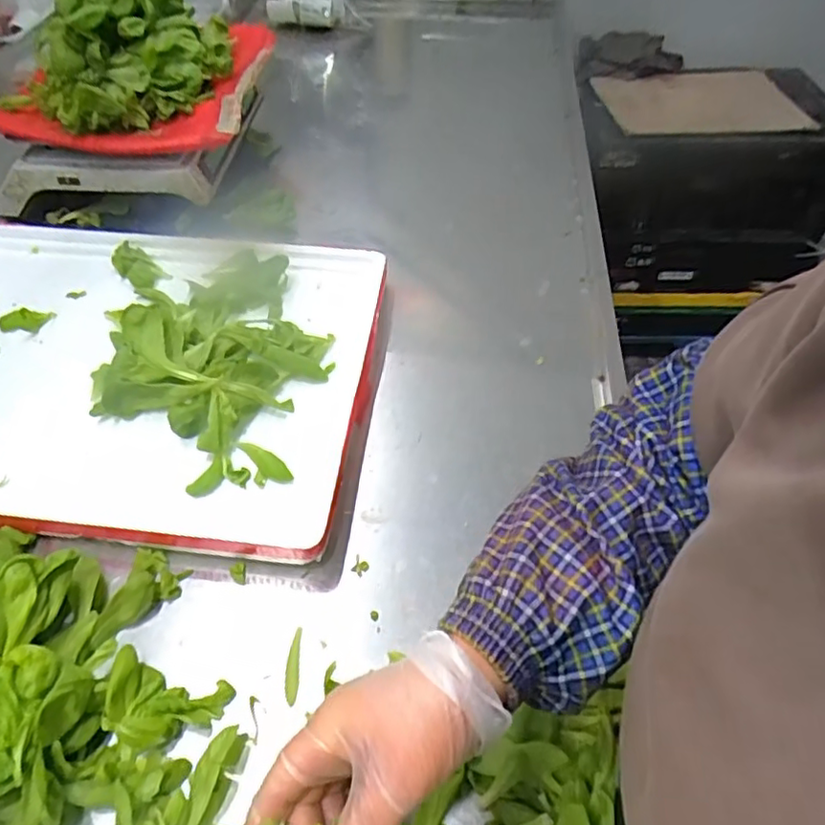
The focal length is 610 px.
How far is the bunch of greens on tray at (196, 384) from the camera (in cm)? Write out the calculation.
Edges: (240, 252), (239, 487)
Actual size ≈ 24.0 cm
Size in the image = √((240 − 239)² + (487 − 252)²) = 235 px
Depth = focal length × actual size / size in the image = 610 × 24.0 / 235 = 62.3 cm
